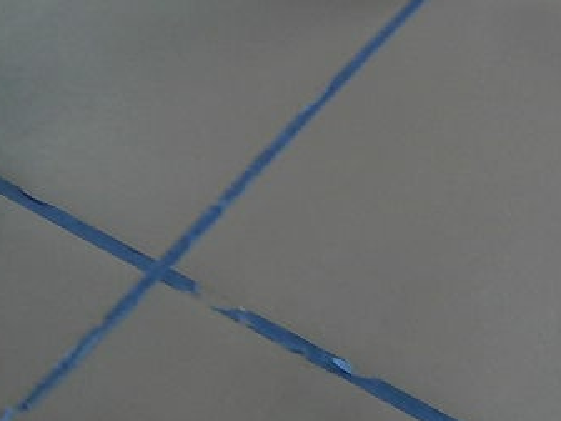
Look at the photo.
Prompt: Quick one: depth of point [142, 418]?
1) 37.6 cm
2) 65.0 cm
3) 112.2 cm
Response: 1

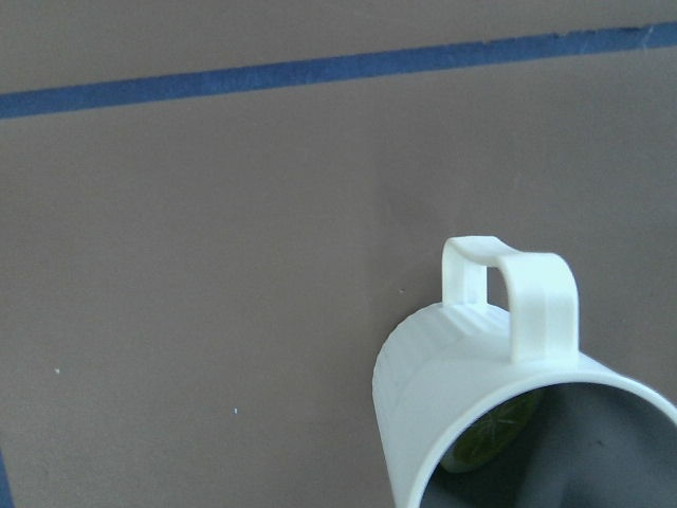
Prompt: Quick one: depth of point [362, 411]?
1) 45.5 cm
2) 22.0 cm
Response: 2

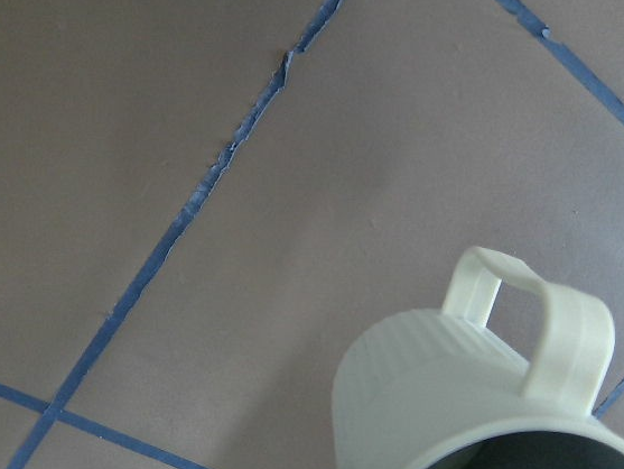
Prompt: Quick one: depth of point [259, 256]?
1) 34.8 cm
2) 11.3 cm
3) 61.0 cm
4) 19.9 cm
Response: 1

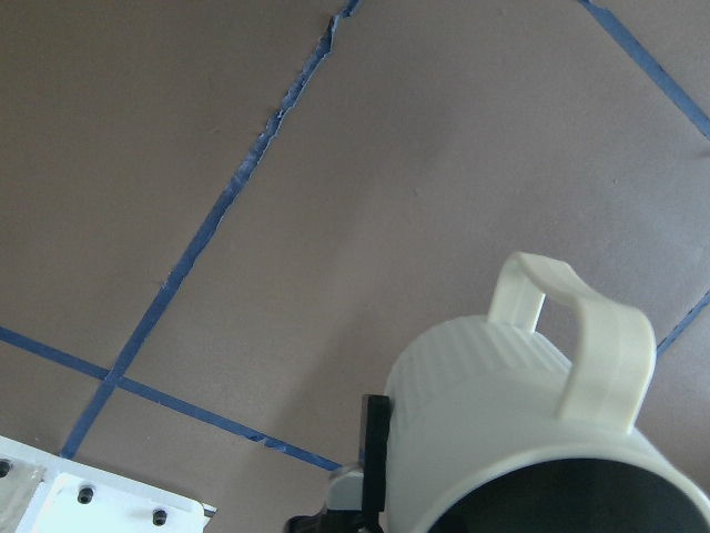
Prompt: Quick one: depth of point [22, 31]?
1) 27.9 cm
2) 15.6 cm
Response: 1

